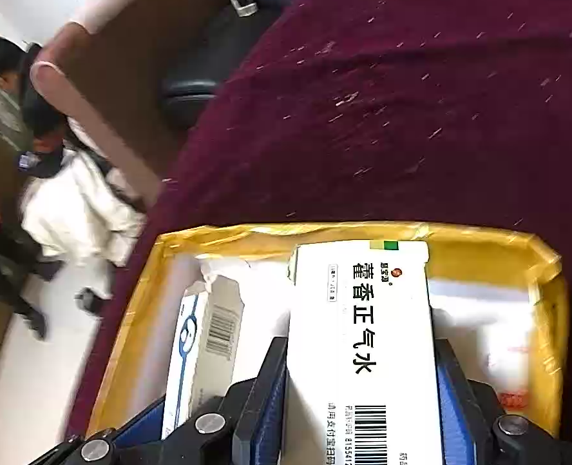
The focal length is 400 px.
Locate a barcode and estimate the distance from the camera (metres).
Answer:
(364, 414), 0.093 metres

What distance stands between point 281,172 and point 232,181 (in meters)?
0.045

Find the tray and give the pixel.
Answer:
[338,234]

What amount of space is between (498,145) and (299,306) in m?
0.165

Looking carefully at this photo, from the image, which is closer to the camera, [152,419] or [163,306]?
[152,419]

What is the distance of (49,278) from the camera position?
2270mm

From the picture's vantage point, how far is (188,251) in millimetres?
246

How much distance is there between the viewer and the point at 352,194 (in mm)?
243

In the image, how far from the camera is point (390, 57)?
0.996 ft

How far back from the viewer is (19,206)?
248.5 cm

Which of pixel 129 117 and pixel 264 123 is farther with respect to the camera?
pixel 129 117

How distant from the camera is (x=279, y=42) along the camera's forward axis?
42.2 cm

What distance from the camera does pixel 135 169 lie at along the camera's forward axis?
132.4 cm

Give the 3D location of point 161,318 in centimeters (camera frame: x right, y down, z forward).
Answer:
(-8.1, 5.3, 24.0)

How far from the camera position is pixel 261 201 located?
0.282 metres

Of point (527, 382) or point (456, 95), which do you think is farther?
point (456, 95)

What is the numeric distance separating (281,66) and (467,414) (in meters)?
0.375

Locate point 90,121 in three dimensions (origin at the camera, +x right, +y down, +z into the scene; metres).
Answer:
(-0.642, -0.352, 1.131)

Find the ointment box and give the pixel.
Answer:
(203, 342)

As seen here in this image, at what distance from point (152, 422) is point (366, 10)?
0.415 metres
